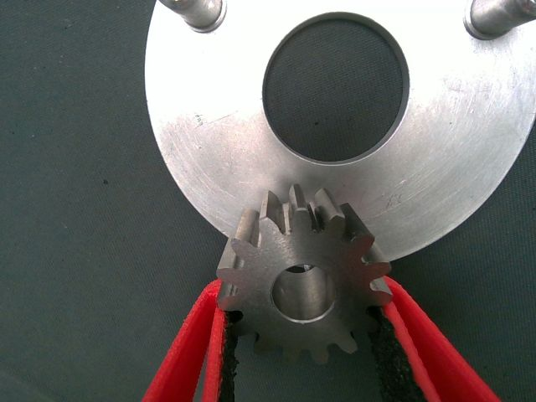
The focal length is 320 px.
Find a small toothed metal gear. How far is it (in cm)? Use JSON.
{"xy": [300, 275], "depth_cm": 9.2}
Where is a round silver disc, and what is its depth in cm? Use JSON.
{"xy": [456, 136], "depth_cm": 11.7}
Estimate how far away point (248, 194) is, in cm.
13.0
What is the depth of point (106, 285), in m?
0.154
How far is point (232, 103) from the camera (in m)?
0.120
